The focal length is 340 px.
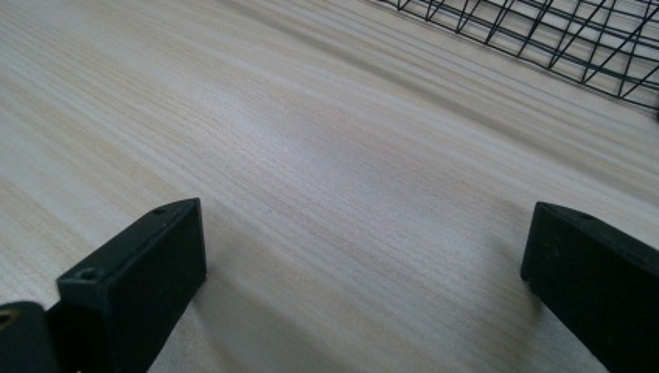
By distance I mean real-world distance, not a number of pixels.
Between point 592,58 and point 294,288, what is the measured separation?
0.530 feet

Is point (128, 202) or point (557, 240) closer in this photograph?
point (557, 240)

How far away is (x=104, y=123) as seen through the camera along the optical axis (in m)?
0.123

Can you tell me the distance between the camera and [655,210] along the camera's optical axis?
0.113 m

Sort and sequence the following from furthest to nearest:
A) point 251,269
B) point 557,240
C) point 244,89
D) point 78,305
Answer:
point 244,89 → point 251,269 → point 557,240 → point 78,305

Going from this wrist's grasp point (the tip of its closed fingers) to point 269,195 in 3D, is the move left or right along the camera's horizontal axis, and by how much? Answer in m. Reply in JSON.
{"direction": "left", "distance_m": 0.028}

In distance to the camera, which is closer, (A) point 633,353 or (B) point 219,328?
(A) point 633,353

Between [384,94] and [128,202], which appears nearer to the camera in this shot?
[128,202]

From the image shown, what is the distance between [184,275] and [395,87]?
101 millimetres

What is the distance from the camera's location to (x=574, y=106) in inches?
5.20

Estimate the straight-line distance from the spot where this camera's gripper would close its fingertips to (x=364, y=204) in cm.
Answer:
0.4

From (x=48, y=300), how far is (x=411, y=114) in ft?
0.422

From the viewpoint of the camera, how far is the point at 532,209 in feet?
0.363

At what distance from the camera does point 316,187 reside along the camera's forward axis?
0.113 m

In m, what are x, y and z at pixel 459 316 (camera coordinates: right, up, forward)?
(0.037, -0.037, 0.095)

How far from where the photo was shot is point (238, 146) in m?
0.119

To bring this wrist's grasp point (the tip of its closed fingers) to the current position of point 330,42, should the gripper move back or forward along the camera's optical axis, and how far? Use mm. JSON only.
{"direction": "forward", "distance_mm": 30}

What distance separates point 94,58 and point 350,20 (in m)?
0.108

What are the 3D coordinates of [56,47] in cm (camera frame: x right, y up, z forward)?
(-11.3, 5.8, 13.9)

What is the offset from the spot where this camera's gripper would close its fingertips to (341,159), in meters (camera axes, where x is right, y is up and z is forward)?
(-0.005, 0.016, 0.005)

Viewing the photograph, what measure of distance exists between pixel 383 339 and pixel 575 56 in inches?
5.79

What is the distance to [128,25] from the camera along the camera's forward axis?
14.5 cm

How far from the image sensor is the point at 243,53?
0.455 feet

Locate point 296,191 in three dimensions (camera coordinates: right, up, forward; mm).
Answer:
(-11, -2, 112)

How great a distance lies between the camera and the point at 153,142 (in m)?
0.119

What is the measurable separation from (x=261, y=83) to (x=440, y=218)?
0.274ft

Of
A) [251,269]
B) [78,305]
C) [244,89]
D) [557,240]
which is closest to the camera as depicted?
[78,305]
